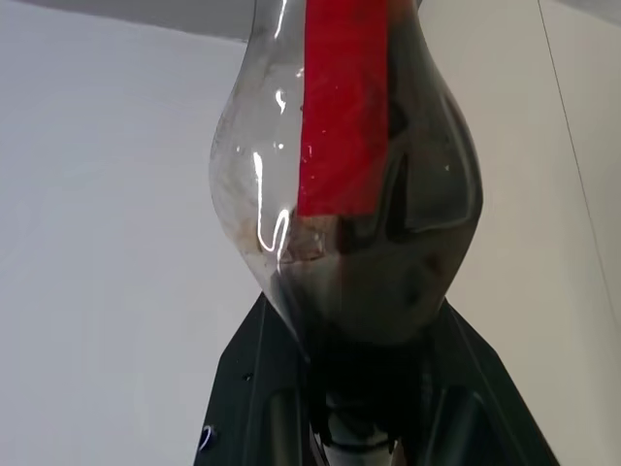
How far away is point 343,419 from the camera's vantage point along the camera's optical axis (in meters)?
0.07

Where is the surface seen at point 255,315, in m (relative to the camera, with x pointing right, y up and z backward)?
(-0.011, -0.015, -0.071)

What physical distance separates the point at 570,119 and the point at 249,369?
0.35 meters

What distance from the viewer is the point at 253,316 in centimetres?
7.1

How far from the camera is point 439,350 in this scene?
0.218 ft

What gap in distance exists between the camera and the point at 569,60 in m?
0.32

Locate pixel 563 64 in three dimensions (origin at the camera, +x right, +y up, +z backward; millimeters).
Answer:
(213, 142, -327)

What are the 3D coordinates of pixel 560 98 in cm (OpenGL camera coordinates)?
(20.9, 11.2, -32.4)

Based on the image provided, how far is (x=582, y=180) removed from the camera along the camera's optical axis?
0.28m

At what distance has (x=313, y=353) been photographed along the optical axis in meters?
0.07

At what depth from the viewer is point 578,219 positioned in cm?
28.2

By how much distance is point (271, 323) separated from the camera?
0.07 metres

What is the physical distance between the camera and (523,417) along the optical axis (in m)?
0.06
